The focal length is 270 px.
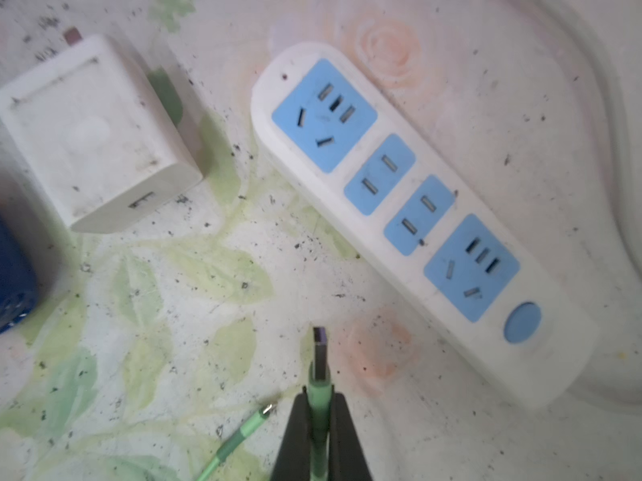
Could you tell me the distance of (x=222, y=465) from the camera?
0.458 ft

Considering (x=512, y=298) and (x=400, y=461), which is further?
(x=400, y=461)

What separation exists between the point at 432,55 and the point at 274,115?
102 millimetres

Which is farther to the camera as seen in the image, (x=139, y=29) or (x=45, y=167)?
(x=139, y=29)

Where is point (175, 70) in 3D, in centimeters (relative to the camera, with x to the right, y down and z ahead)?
(-7.7, -8.3, 14.6)

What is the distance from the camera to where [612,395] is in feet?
0.511

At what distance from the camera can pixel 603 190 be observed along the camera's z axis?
0.160m

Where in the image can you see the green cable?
(236, 442)

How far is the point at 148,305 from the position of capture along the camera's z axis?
14.0 centimetres

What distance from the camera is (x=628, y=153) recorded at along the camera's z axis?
16.2cm

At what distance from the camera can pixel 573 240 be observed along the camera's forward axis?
0.158 metres

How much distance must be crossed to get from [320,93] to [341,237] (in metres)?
0.066

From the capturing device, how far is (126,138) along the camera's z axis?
0.114 m

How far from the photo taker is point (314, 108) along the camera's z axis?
0.122 metres

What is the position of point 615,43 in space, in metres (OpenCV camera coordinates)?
(0.174, -0.109, 0.164)

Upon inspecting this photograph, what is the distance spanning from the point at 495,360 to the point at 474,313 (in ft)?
0.077

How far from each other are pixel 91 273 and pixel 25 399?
2.68 inches

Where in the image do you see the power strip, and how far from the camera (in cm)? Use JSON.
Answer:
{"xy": [413, 209], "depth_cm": 12.4}
